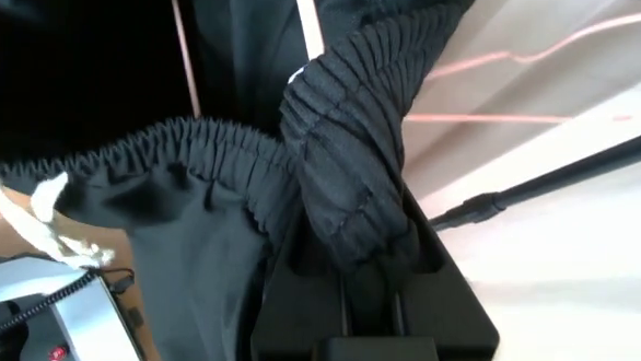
Check: the spot at pixel 517,342 nearer than 60 cm to camera? Yes or no?
no
distance from camera to the spot at pixel 488,292?
roughly 99.7 cm
Give me the depth of the spot at pixel 513,345.
roughly 102.9 cm
In terms of depth, which comes first from the camera: the spot at pixel 465,183 or the spot at pixel 15,244?
the spot at pixel 465,183
